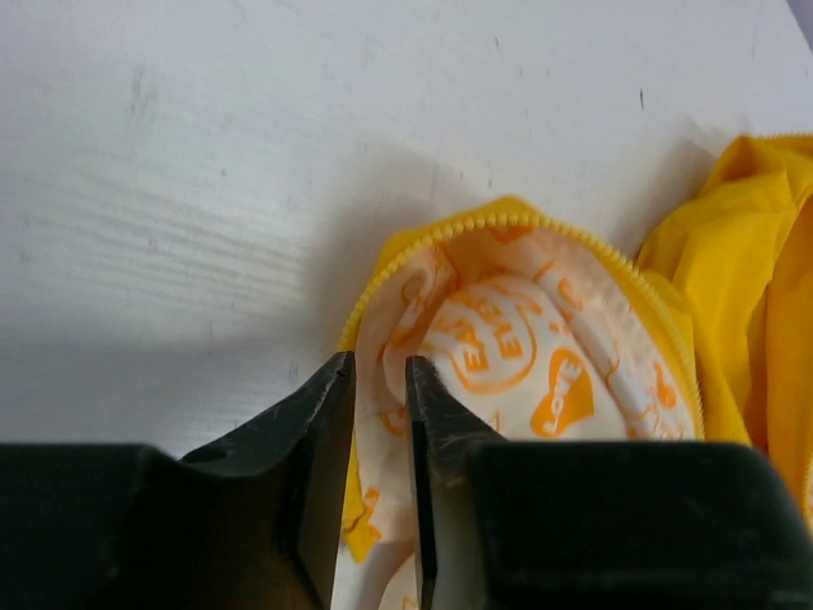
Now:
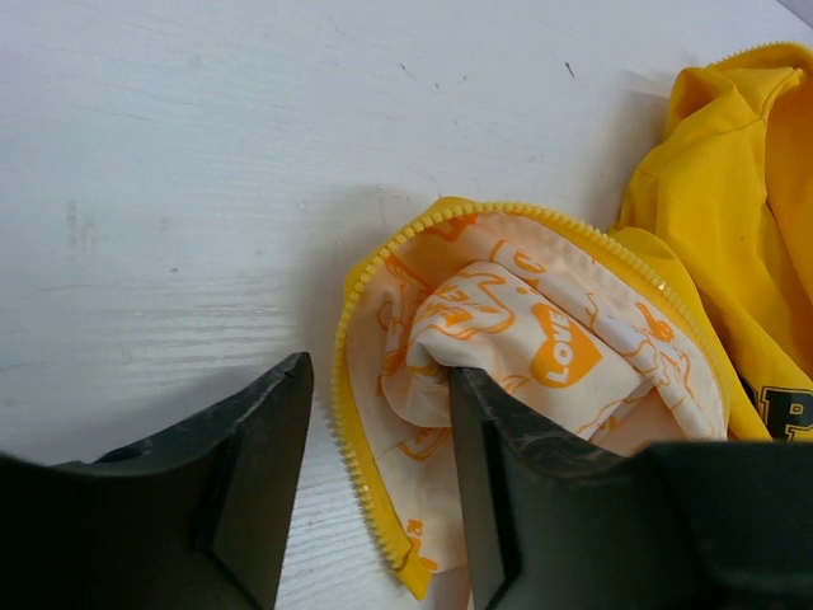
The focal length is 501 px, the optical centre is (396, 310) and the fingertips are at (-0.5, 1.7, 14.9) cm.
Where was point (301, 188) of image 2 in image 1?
[367, 130]
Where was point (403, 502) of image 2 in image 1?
[368, 469]
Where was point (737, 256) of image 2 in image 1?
[728, 325]
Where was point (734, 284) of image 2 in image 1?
[719, 349]
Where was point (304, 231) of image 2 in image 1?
[357, 175]
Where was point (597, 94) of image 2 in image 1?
[656, 131]
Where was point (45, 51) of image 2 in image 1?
out of view
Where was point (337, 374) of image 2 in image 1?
[347, 334]
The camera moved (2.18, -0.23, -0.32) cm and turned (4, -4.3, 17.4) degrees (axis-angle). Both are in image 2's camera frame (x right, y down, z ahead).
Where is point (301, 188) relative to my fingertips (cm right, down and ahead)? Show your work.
In image 1: (367, 130)
Lens distortion: small
Without the rotation = (367, 130) rotated by (-4, 4.3, -17.4) degrees = (358, 180)
Parallax in x = 358 - 301 = 57 px
Pixels from centre = 358 - 396 = -38 px
Depth = (focal length · move right - pixels from centre · move ahead) / parallax = (501 · 2.18 - (-38) · (-0.32)) / 57 = (1092.18 - 12.16) / 57 = 1080.02 / 57 = 18.9 cm
Right of the camera = (x - centre x) · depth / focal length = (301 - 396) · 18.9 / 501 = -3.6 cm
Down from the camera = (y - centre y) · depth / focal length = (188 - 310) · 18.9 / 501 = -4.6 cm
From the fingertips = (right, down, depth) - fingertips = (-3.6, -4.6, 18.9) - (-0.5, 1.7, 14.9) = (-3.1, -6.3, 4.0) cm
Between the fingers? no
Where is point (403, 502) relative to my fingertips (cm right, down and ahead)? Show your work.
In image 1: (368, 469)
Lens distortion: small
Without the rotation = (368, 469) rotated by (-4, 4.3, -17.4) degrees = (460, 504)
Parallax in x = 460 - 403 = 57 px
Pixels from centre = 460 - 396 = 64 px
Depth = (focal length · move right - pixels from centre · move ahead) / parallax = (501 · 2.18 - 64 · (-0.32)) / 57 = (1092.18 - (-20.48)) / 57 = 1112.66 / 57 = 19.5 cm
Right of the camera = (x - centre x) · depth / focal length = (403 - 396) · 19.5 / 501 = 0.3 cm
Down from the camera = (y - centre y) · depth / focal length = (502 - 310) · 19.5 / 501 = 7.5 cm
From the fingertips = (right, down, depth) - fingertips = (0.3, 7.5, 19.5) - (-0.5, 1.7, 14.9) = (0.8, 5.8, 4.6) cm
Between the fingers? no
